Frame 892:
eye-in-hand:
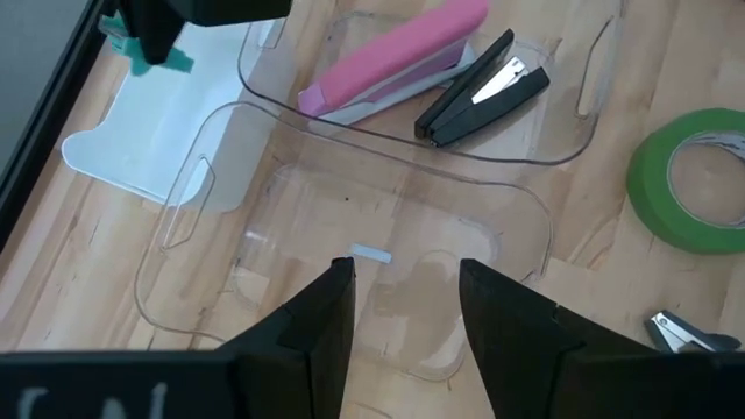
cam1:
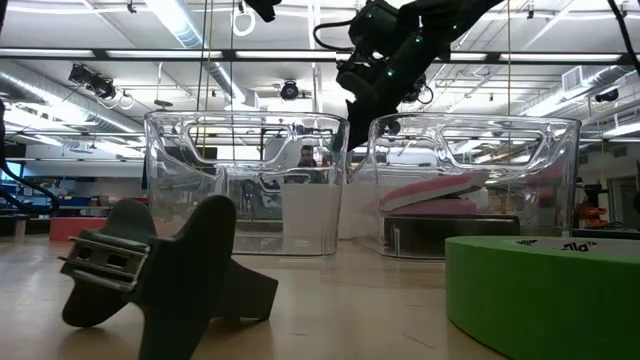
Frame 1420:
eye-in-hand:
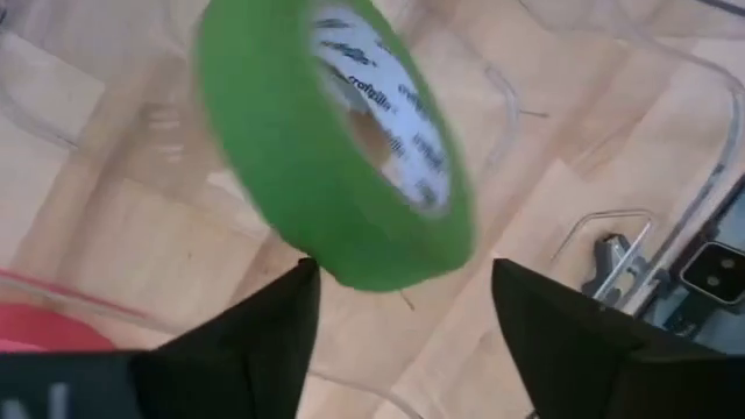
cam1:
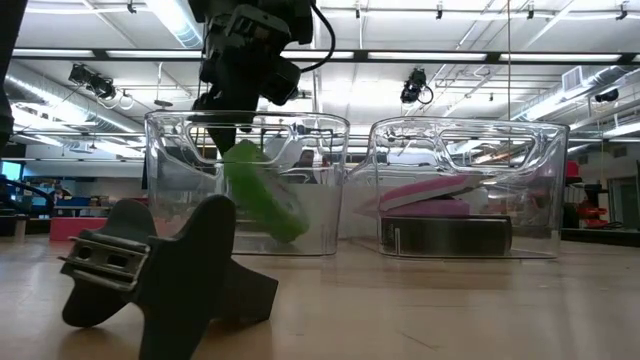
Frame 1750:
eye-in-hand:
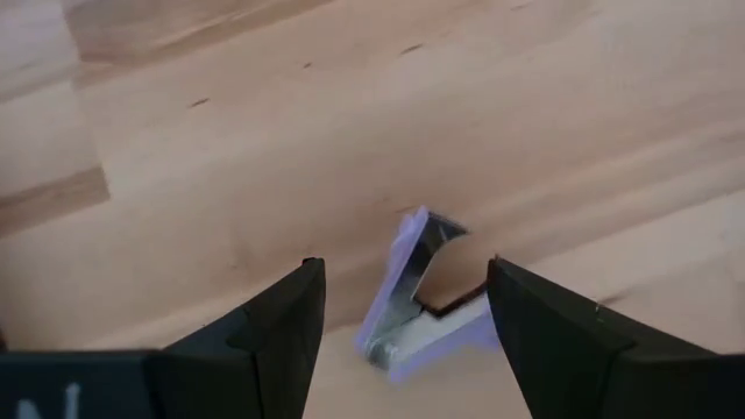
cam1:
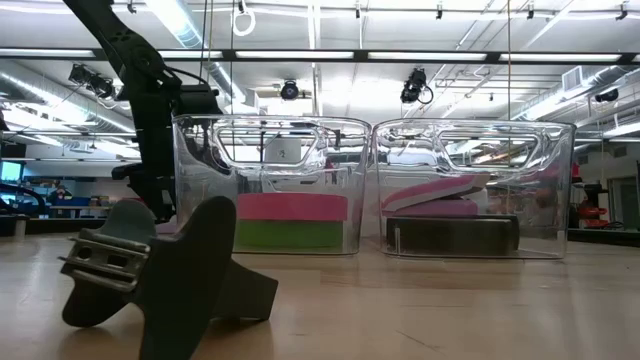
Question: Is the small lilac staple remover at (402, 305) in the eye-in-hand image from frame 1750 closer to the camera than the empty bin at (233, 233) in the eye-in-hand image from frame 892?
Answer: yep

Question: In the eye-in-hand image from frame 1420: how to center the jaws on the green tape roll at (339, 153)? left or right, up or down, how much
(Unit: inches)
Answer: left 0.7 and up 1.5

